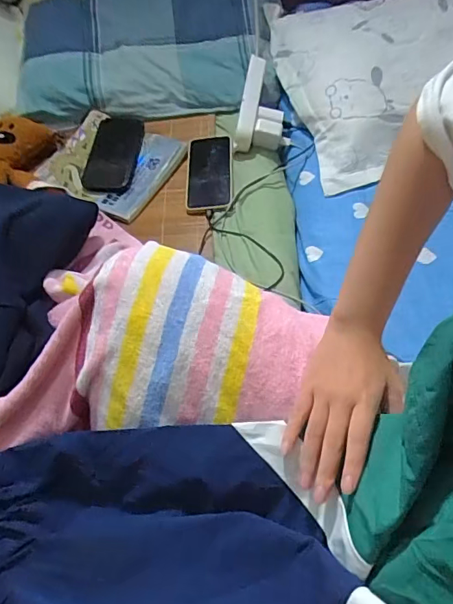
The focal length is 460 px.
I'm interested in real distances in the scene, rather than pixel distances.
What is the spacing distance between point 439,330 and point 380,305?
0.395 ft

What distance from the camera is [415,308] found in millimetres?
639

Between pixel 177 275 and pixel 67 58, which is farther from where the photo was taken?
pixel 67 58

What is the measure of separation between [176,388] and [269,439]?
9.7cm

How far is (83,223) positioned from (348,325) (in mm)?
459

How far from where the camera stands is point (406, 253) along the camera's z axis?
394 millimetres

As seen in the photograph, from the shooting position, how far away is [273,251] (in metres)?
0.697

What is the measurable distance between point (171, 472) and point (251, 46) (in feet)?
2.578

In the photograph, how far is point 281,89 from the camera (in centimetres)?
84.6

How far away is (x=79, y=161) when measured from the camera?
82.9 centimetres

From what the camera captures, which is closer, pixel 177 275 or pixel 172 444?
pixel 172 444

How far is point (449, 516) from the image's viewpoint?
28.8 cm

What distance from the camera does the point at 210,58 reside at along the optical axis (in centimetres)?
87.5

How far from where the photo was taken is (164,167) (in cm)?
80.5

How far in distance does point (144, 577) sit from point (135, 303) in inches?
9.12

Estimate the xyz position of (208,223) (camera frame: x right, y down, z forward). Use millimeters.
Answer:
(-29, -125, 742)

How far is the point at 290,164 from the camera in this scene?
782 millimetres

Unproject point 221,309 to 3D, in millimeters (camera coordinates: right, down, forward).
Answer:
(-5, 7, 448)

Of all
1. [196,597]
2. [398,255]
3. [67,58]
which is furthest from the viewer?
[67,58]

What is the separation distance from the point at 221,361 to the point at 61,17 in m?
0.831

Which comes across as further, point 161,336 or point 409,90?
point 409,90

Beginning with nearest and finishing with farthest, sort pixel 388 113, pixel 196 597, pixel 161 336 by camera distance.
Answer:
1. pixel 196 597
2. pixel 161 336
3. pixel 388 113

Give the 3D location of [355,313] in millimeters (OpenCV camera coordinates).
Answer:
(119, 11, 418)
